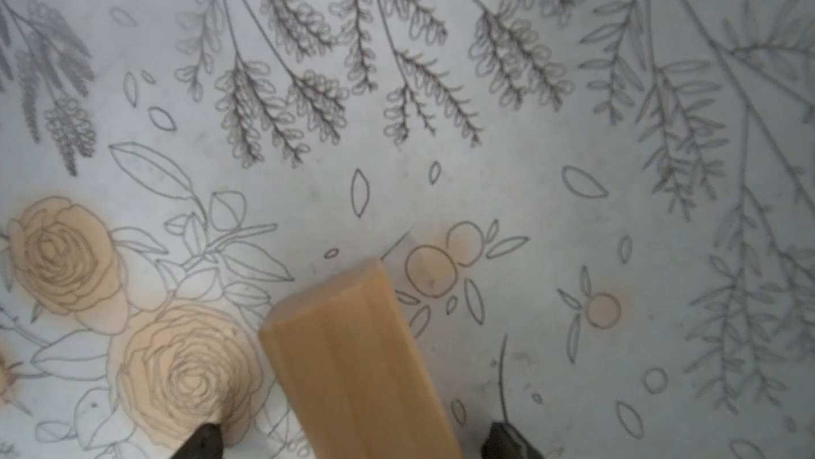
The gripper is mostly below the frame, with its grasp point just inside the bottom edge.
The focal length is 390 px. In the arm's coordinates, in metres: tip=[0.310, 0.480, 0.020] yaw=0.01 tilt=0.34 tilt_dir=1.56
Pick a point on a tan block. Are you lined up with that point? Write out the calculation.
Tan block: at (364, 386)
Going straight down, the gripper lands at: (356, 444)
Error right in the image ≈ 0.001 m
Error up in the image ≈ 0.021 m
Image right, in the arm's axes = (cos(yaw), sin(yaw)) = (cos(0.01), sin(0.01)) = (1.000, 0.010)
Image up, in the arm's axes = (-sin(yaw), cos(yaw)) = (-0.010, 1.000)
Move = error right × image right + error up × image up = 0.001 × (1.000, 0.010) + 0.021 × (-0.010, 1.000) = (0.001, 0.021) m
Target = tip + move = (0.310, 0.480) + (0.001, 0.021) = (0.311, 0.501) m
Length of the move = √(0.001² + 0.021²) = 0.021 m
Lined up (within 0.02 m)? 0.021 ≥ 0.02, so no
